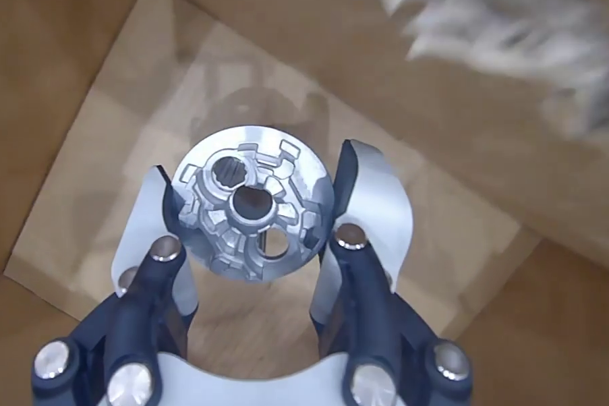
The silver metal disc at (245, 185) is roughly 5 cm across.
Along the camera's viewing axis, the silver metal disc at (245, 185) is 11 cm out.
